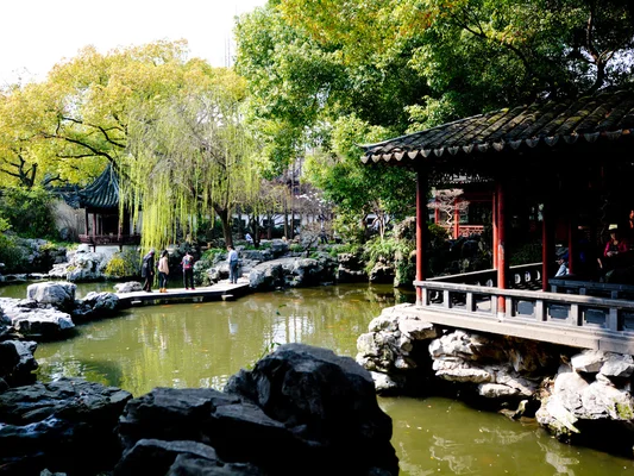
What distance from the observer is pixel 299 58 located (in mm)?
12890

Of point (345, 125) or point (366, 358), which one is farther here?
point (345, 125)

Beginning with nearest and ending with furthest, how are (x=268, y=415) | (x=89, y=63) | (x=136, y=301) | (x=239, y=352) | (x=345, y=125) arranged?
(x=268, y=415) → (x=239, y=352) → (x=345, y=125) → (x=136, y=301) → (x=89, y=63)

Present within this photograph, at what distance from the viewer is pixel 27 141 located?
73.8 feet

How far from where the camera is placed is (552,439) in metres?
5.47

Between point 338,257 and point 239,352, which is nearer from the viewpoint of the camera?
point 239,352

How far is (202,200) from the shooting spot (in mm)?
19588

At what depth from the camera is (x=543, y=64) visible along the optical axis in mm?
10647

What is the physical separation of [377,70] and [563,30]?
13.4 feet

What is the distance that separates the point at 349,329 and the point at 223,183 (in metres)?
9.58

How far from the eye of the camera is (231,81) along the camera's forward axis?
19746 mm

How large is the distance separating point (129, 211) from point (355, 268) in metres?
9.71

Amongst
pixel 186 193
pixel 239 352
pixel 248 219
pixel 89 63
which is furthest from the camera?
pixel 248 219

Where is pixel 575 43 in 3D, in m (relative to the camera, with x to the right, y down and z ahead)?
(5.65, -4.26, 11.14)

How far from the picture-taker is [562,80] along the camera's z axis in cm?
1084

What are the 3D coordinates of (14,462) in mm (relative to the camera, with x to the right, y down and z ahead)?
(-2852, 2116, 4793)

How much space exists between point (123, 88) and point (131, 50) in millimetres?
4303

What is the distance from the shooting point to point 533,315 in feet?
20.0

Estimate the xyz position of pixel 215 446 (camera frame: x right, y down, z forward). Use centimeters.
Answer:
(-57, 119, 289)

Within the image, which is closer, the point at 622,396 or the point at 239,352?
the point at 622,396

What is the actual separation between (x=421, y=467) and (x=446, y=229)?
15090 mm

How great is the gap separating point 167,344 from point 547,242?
7.31m

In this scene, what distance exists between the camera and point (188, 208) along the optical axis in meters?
19.4
